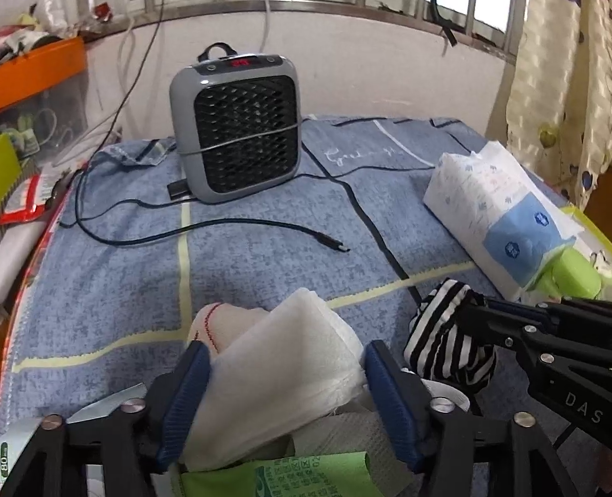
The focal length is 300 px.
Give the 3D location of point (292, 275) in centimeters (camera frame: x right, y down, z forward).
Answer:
(-1.0, 1.9, 21.2)

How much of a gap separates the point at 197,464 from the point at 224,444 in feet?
0.070

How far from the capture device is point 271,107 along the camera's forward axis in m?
0.239

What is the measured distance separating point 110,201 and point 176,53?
1.289ft

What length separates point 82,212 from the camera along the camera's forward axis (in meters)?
0.243

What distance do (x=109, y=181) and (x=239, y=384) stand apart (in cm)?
30.0

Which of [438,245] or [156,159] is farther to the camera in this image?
[156,159]

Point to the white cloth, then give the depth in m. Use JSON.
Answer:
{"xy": [286, 375], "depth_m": 0.099}

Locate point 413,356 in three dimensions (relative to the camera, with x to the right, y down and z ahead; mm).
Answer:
(63, 60, 156)

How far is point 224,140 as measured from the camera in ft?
0.765

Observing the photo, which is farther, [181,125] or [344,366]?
[181,125]

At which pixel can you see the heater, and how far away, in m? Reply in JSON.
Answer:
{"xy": [238, 126], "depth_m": 0.232}

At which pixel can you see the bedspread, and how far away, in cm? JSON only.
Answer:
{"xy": [267, 258], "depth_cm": 22.2}

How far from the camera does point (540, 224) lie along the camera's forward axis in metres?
0.180

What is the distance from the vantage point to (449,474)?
0.047 metres

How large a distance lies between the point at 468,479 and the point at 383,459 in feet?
0.167

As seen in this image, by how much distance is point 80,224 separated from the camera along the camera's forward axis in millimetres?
225

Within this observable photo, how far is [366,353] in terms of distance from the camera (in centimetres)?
10.6

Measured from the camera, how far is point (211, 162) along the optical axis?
237 millimetres

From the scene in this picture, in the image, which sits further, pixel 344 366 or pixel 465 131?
pixel 465 131
